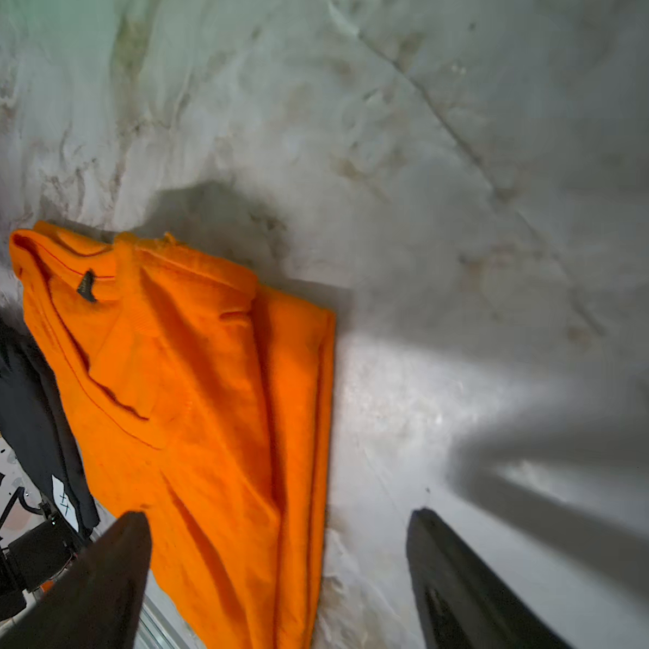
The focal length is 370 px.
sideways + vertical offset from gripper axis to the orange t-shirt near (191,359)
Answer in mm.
Move 31mm to the left and 22mm up.
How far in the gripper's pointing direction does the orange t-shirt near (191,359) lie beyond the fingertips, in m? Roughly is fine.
Roughly 0.04m ahead of the tips.
